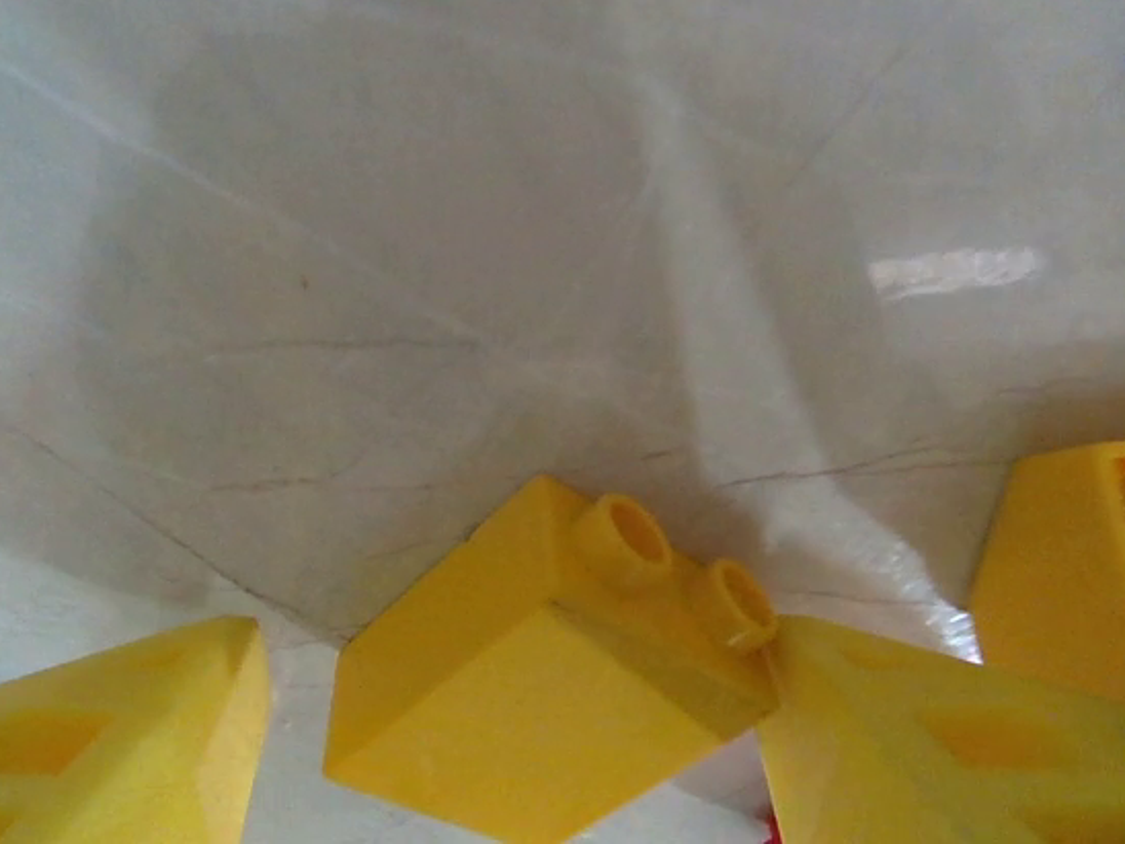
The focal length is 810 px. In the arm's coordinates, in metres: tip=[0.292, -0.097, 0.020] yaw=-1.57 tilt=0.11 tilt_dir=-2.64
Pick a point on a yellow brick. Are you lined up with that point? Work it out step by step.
Yellow brick: at (547, 680)
Spot straight below the gripper: (510, 658)
Offset right in the picture ≈ 0.003 m
Offset up in the picture ≈ 0.010 m, ignoring height (the point only appears below the landing spot because of the viewpoint)
Picture right, in the arm's axes = (cos(yaw), sin(yaw)) = (cos(-1.57), sin(-1.57)) = (0.001, -1.000)
Picture up, in the arm's axes = (-sin(yaw), cos(yaw)) = (1.000, 0.001)
Move = offset right * picture right + offset up * picture up = 0.003 * (0.001, -1.000) + 0.010 * (1.000, 0.001) = (0.010, -0.003) m
Goal = tip + move = (0.292, -0.097) + (0.010, -0.003) = (0.302, -0.100) m
Distance to move = sqrt(0.010^2 + (-0.003)^2) = 0.010 m
Lined up (within 0.02 m)? 0.010 < 0.02, so yes
